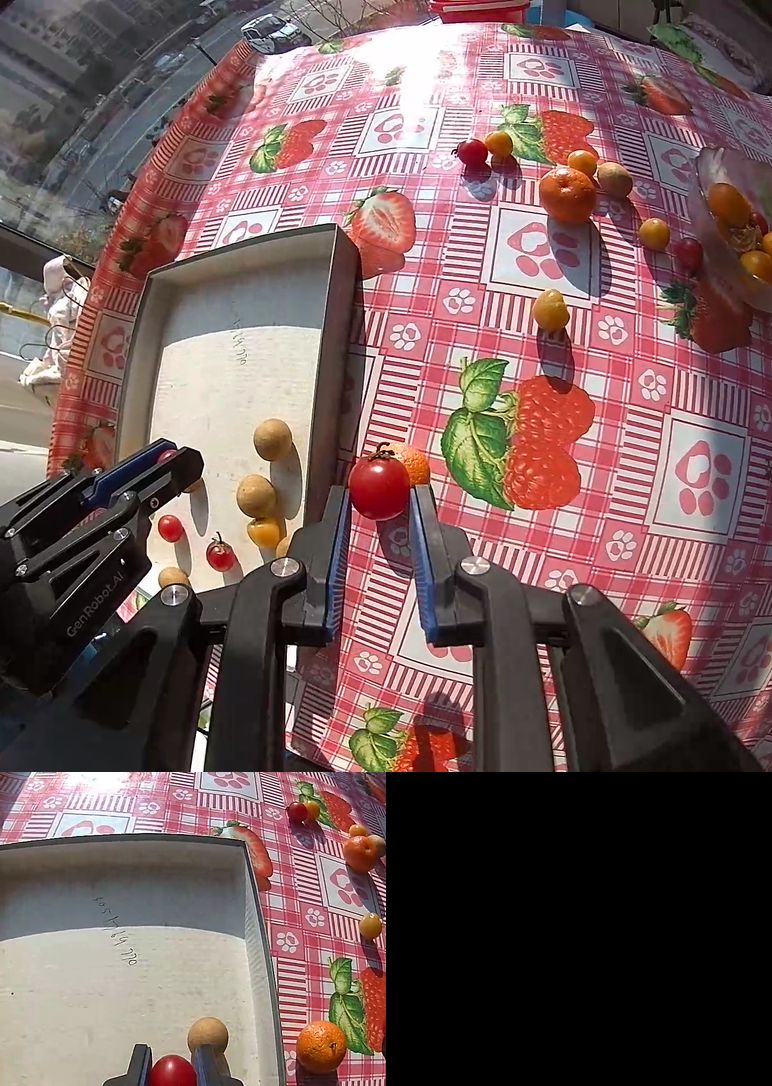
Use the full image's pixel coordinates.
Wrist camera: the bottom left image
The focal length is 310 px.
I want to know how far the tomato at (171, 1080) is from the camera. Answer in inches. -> Around 4 in.
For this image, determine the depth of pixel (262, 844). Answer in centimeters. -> Around 28 cm.
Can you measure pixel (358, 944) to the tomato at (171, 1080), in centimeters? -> Around 22 cm.
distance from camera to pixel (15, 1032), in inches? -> Around 7 in.
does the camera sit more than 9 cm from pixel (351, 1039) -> Yes.
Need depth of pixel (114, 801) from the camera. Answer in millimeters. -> Around 273 mm.
